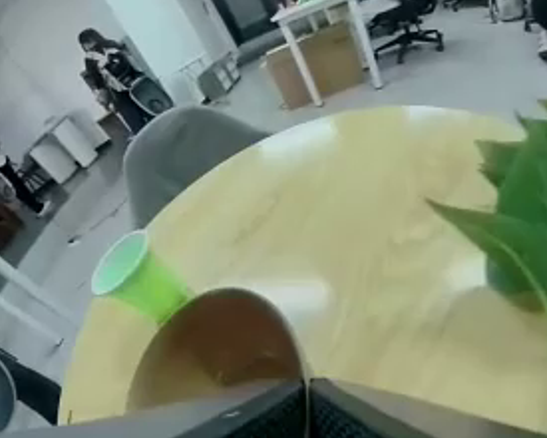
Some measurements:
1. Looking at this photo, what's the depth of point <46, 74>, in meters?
It's roughly 3.432 meters from the lens.
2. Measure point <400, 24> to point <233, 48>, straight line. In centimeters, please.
My estimate is 365.1 centimeters.
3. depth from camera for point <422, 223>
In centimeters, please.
I'd say 23.2 centimeters.
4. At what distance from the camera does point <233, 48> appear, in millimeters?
5104 millimeters or so.
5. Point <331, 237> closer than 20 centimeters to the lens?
no
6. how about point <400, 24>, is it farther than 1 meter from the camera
yes
